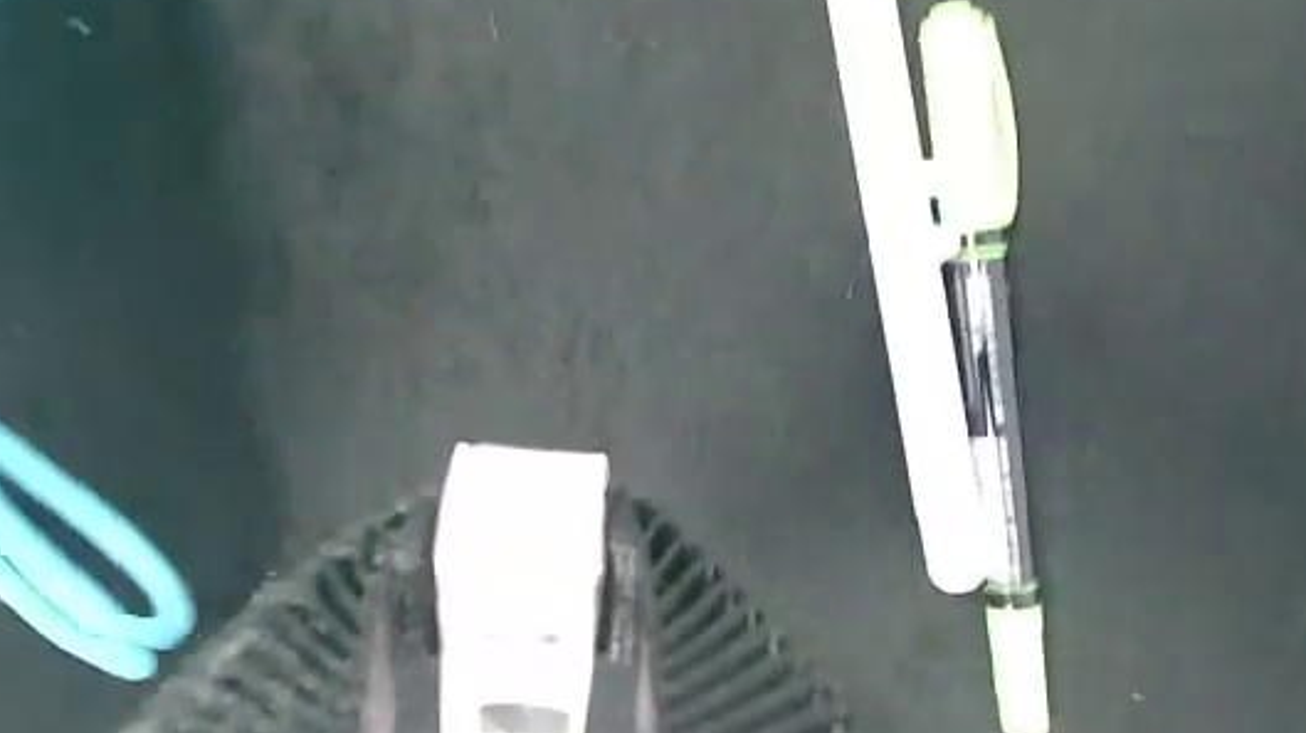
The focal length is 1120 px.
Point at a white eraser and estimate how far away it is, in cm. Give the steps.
Location: (519, 539)
Edges: (441, 654), (594, 659)
Size in the image = √((594 − 441)² + (659 − 654)²) = 153 px
Real size ≈ 1.7 cm
Depth = focal length × real size / size in the image = 1120 × 1.7 / 153 = 12.4 cm
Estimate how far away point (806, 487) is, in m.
0.224
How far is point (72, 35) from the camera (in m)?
0.218
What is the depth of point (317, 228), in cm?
22.1
